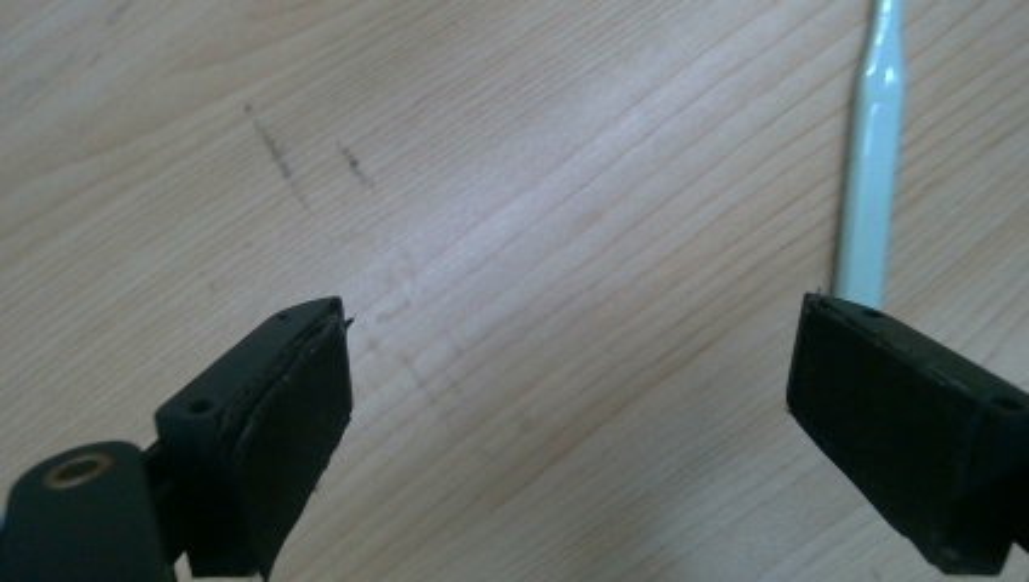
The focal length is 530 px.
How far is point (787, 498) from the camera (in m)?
0.161
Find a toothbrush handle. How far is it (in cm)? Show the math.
Position in the image: (872, 183)
Endpoints: (848, 149), (896, 155)
Size in the image = sqrt((896 - 848)**2 + (155 - 149)**2) = 48 px
Real size ~ 1.4 cm
Depth = focal length * real size / size in the image = 530 * 1.4 / 48 = 15.5 cm
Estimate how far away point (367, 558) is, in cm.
17.2
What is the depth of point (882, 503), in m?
0.077
